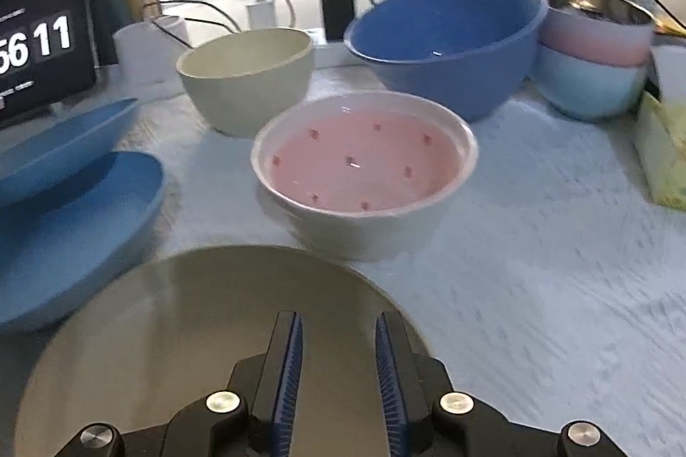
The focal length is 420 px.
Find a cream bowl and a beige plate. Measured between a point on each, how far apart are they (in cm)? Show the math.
Cream bowl: pixel (245, 86), depth: about 29.8 cm
Beige plate: pixel (172, 355), depth: about 19.4 cm
Gap across the image: about 16.6 cm
Depth gap = 29.8 - 19.4 = 10.4 cm
Distance = sqrt(gap across the image^2 + depth gap^2) = sqrt(16.6^2 + 10.4^2) = 19.6 cm
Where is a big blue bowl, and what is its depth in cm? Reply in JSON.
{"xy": [447, 38], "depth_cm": 36.7}
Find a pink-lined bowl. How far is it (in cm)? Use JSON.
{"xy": [364, 175], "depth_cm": 27.8}
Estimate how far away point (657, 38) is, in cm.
32.7
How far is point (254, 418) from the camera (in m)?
0.074
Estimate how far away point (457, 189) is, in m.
0.190
